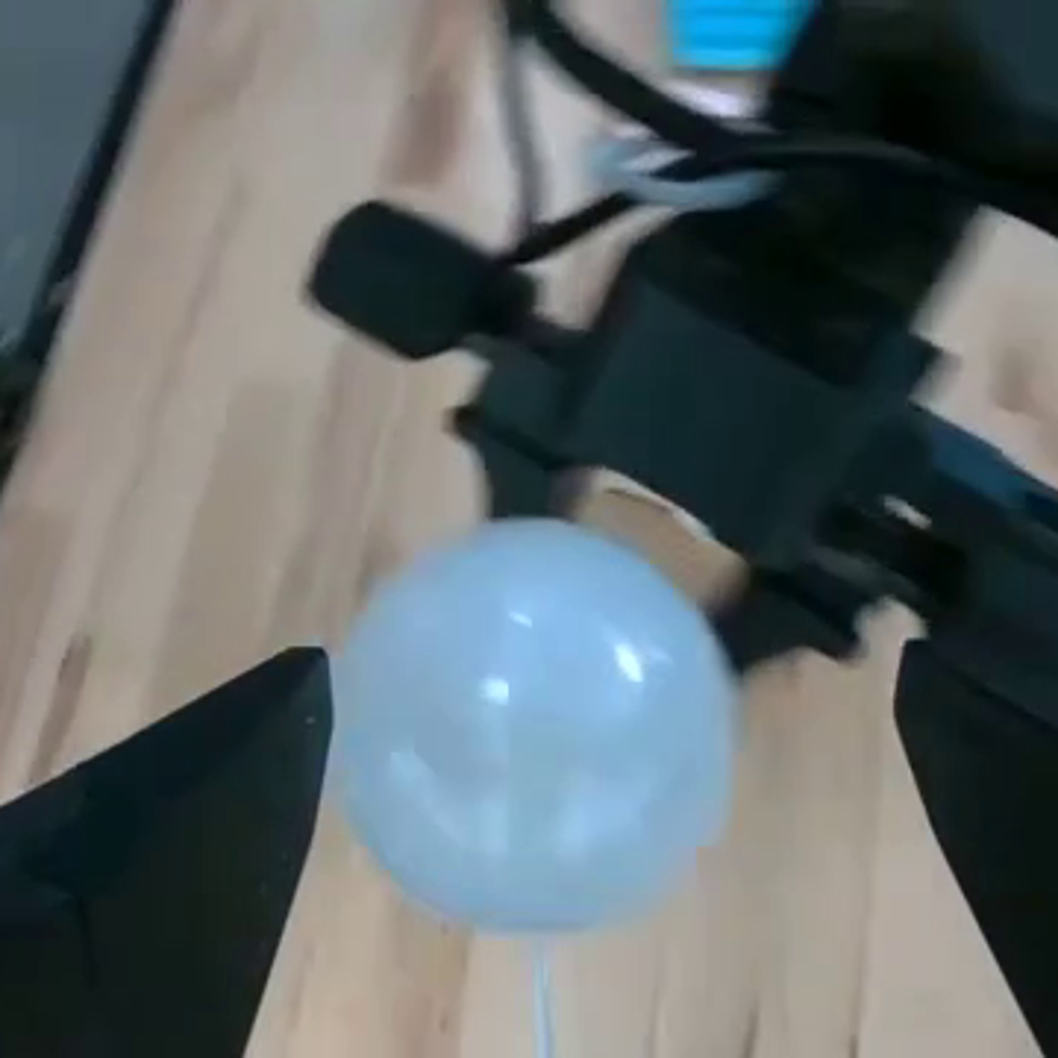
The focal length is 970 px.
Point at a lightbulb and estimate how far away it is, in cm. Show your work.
Pixel: (533, 724)
Opposite edges: (531, 518), (531, 933)
Apparent size = 933 - 518 = 415 px
Actual size: about 5.8 cm
Distance = focal length * actual size / apparent size = 970 * 5.8 / 415 = 13.6 cm
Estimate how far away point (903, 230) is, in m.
0.182
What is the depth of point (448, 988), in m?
0.450
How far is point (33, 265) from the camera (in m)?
0.565
